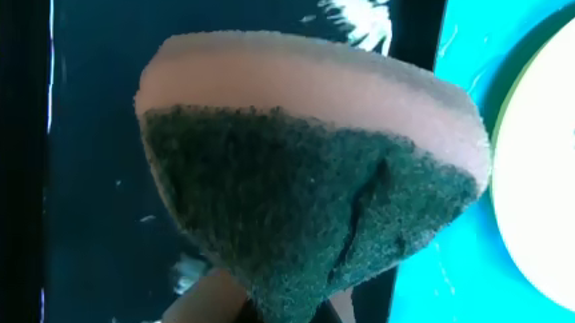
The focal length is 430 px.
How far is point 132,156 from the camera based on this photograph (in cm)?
22.5

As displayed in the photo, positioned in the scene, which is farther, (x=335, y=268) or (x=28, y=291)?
(x=28, y=291)

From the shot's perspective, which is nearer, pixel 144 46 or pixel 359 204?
pixel 359 204

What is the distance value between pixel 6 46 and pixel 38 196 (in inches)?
3.06

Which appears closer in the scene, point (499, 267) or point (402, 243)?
point (402, 243)

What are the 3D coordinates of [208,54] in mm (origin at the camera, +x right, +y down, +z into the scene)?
(-11, -16, 63)

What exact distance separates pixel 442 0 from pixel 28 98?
0.197 metres

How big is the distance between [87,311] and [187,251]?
66 mm

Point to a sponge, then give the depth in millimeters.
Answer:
(311,182), 61 millimeters

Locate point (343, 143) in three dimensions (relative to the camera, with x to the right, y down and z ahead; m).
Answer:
(0.008, -0.002, 0.058)

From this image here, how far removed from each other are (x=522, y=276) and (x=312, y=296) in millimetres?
242

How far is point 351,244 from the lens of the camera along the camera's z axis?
0.068 meters

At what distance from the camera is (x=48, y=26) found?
0.207m

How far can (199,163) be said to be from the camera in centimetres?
6.3

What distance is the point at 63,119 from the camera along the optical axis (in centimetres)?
21.8

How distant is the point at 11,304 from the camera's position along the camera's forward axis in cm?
21.0

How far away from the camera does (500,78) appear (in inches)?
9.31

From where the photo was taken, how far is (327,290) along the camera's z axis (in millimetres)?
72
